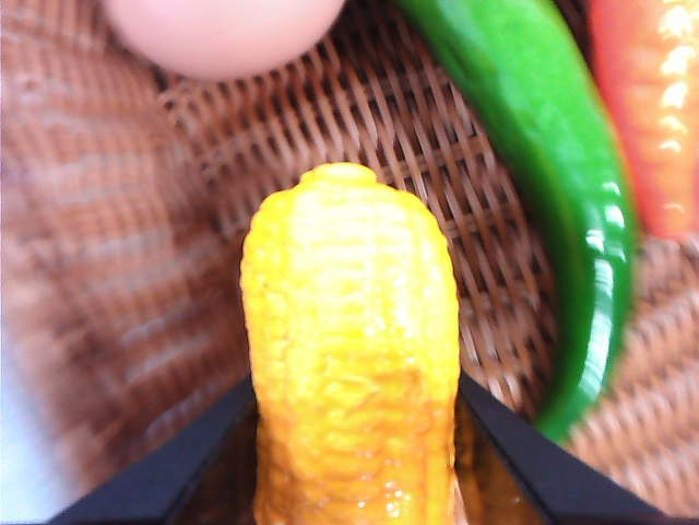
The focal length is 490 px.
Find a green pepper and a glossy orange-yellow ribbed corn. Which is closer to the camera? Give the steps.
Green pepper: pixel (546, 186), depth: about 12.6 cm
Glossy orange-yellow ribbed corn: pixel (350, 362), depth: about 8.7 cm
Comparison: 8.7 < 12.6
Closer: glossy orange-yellow ribbed corn
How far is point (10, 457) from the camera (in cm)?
17.5
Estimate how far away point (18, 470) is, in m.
0.175
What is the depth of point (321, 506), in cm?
8.7
